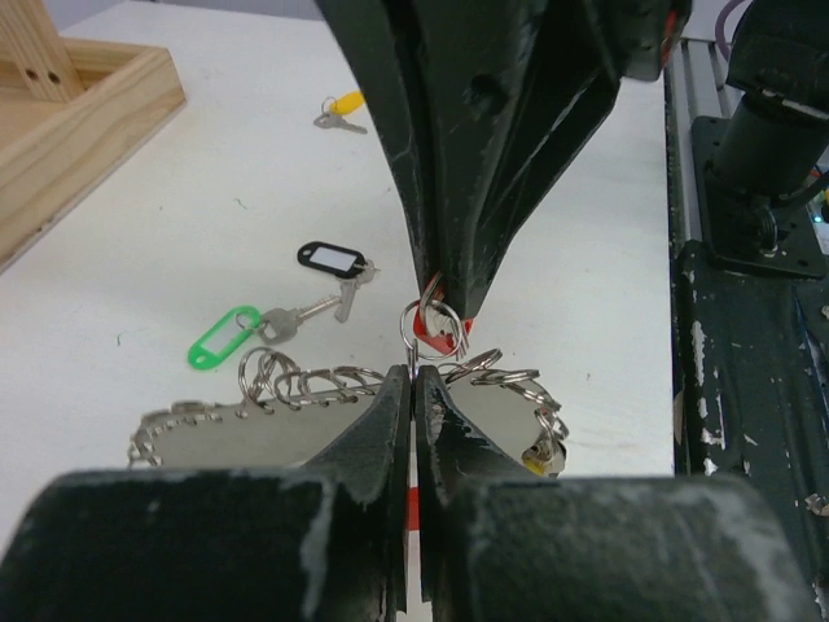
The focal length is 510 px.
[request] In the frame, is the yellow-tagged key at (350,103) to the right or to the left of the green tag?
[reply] right
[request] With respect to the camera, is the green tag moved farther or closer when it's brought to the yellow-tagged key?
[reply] farther
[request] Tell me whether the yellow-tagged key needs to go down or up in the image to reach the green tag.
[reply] down
